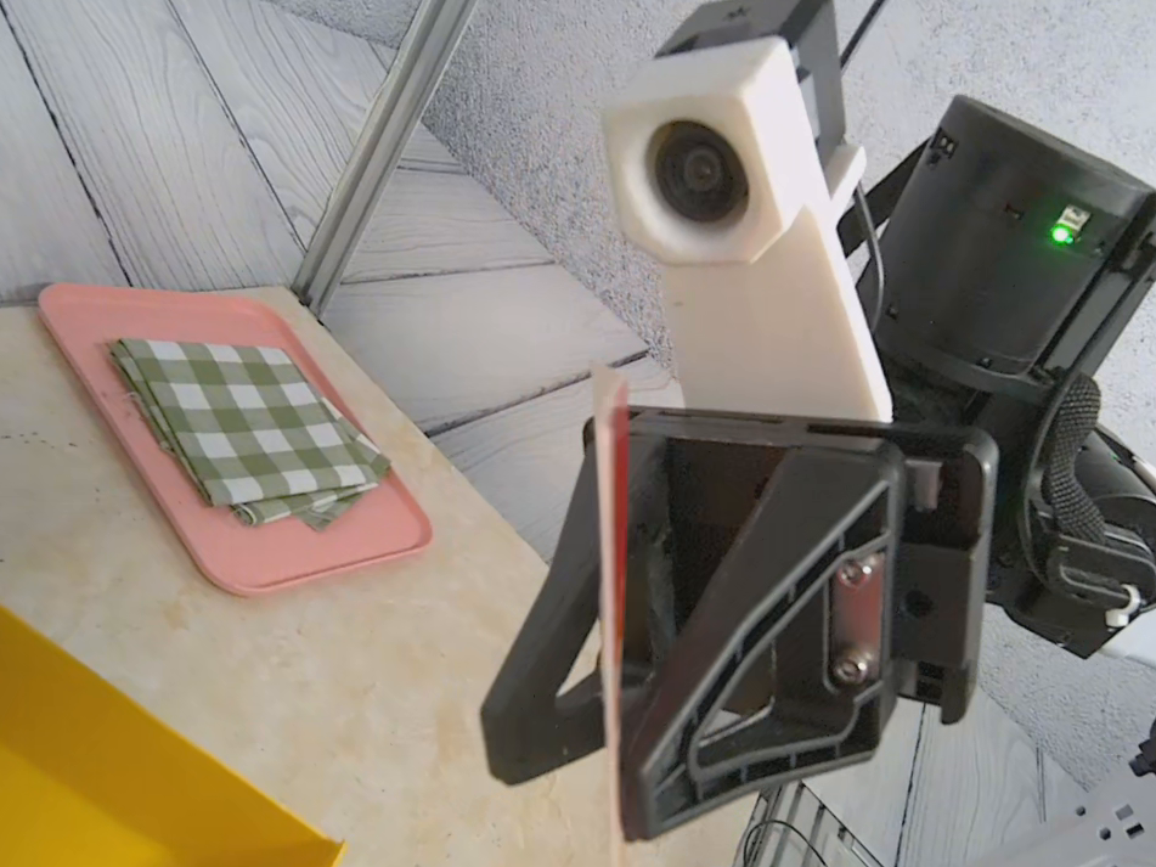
<question>Not the length, the width: how wide is the green-white checked cloth?
1) 12.3 cm
2) 19.6 cm</question>
<answer>2)</answer>
<question>what is distance of the pink tray to the camera
1) 32.6 cm
2) 17.7 cm
3) 60.2 cm</question>
<answer>3)</answer>
<question>The green-white checked cloth — depth?
1) 43.5 cm
2) 67.0 cm</question>
<answer>2)</answer>
